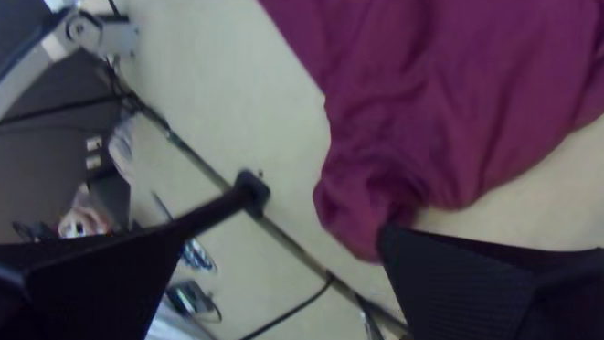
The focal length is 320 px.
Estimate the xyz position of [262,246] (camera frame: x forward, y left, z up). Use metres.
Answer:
(0.394, 0.050, -0.099)

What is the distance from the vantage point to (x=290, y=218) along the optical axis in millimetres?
353

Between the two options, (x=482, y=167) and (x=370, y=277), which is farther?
(x=370, y=277)

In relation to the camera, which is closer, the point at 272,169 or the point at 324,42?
the point at 324,42

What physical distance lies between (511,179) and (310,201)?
0.20 meters

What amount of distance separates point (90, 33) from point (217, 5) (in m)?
0.21

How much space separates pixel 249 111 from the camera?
33.7 cm

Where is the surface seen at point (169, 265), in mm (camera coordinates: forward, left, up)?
(89, 41, -30)

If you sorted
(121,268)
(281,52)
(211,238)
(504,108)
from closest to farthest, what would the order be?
(121,268), (504,108), (281,52), (211,238)

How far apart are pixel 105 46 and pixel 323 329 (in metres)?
0.52

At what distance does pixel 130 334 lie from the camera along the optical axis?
2.60 inches

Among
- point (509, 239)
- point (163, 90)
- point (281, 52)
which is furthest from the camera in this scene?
point (163, 90)

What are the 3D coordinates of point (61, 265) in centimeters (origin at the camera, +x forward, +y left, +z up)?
(4.5, 4.5, -1.9)

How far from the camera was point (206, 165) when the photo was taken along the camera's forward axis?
403mm

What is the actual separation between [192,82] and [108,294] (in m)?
0.36

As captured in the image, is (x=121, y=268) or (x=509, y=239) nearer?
(x=121, y=268)

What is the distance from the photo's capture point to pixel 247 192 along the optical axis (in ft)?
1.18

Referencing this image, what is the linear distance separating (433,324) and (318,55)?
0.24 meters

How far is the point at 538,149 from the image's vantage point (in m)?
0.18

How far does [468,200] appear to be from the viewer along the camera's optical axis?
0.731 ft

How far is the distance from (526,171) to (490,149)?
4.1 cm

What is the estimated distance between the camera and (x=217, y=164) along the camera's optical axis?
1.279 feet

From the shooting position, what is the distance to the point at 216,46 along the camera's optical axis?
0.33 metres
